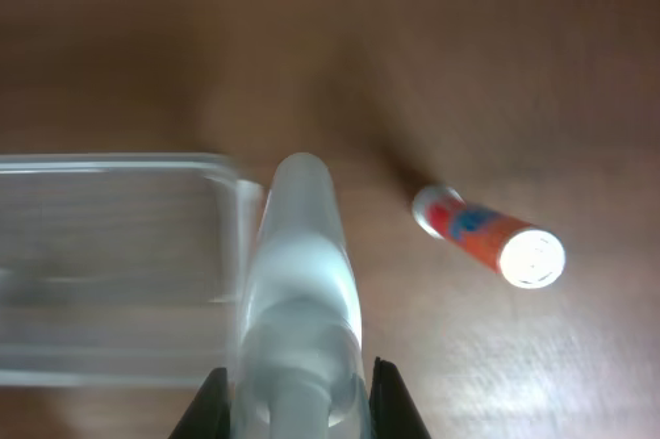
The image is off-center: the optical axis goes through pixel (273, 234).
Prompt: Compute the position of the white translucent plastic spray bottle relative to the camera in mm. Axis convention: x forward, y left, z up.
Response: (83, -7, -28)

